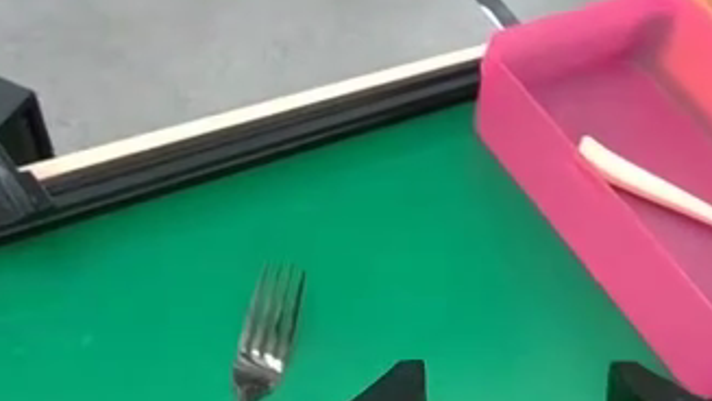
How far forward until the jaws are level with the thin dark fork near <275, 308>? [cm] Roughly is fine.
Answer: 24
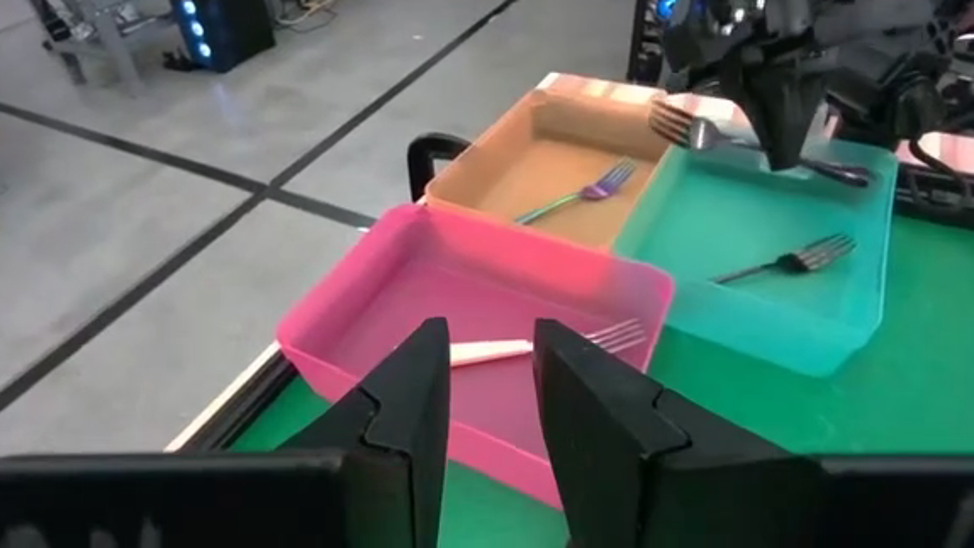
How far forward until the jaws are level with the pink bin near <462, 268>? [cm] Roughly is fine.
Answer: 39
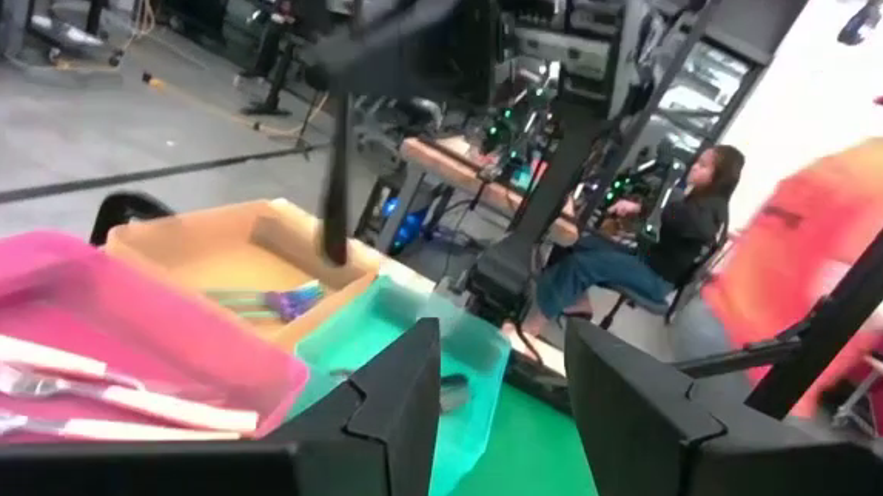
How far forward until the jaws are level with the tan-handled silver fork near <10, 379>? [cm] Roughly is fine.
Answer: 19
